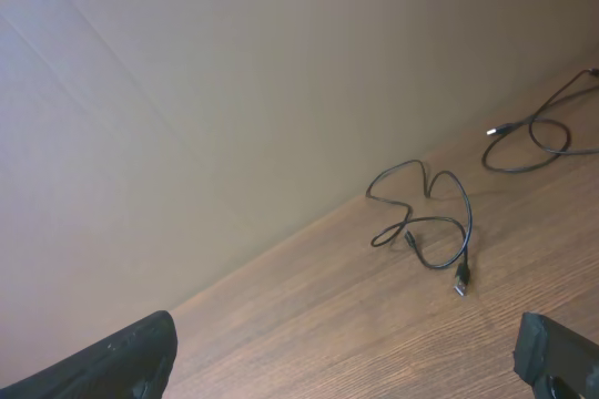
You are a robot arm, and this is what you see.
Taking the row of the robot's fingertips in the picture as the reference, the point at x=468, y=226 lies above it.
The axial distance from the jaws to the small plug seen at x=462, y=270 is 213 mm.
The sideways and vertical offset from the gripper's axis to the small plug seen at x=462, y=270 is 104 mm right and 135 mm down.
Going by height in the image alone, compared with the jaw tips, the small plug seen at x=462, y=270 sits higher.
